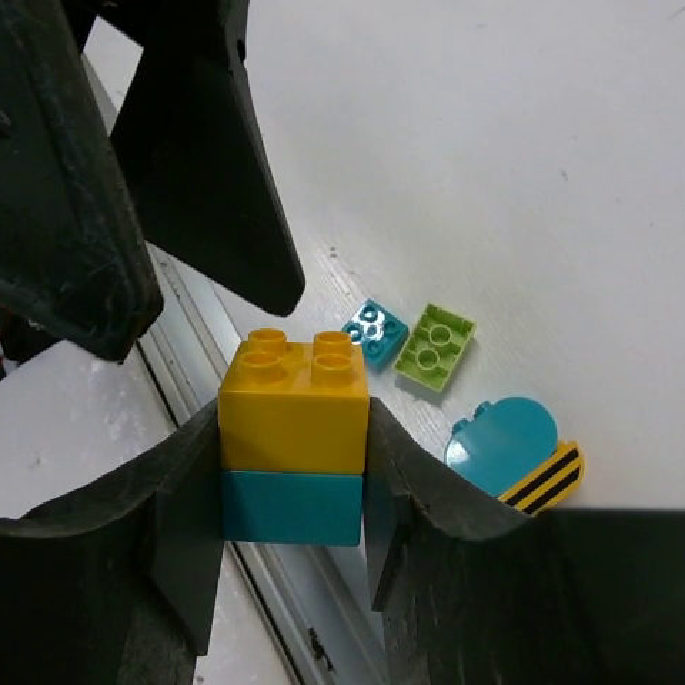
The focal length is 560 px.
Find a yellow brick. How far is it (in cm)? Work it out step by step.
Location: (294, 398)
Edge pixels: (218, 400), (367, 403)
Size in pixels = √((367 − 218)² + (403 − 400)²) = 149 px
True size ≈ 3.1 cm
Depth = focal length × true size / size in pixels = 560 × 3.1 / 149 = 11.7 cm
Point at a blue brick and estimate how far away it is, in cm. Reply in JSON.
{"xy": [269, 507], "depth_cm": 12.4}
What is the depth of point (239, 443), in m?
0.12
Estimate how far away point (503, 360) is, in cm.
33.6
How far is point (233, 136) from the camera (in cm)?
15.4
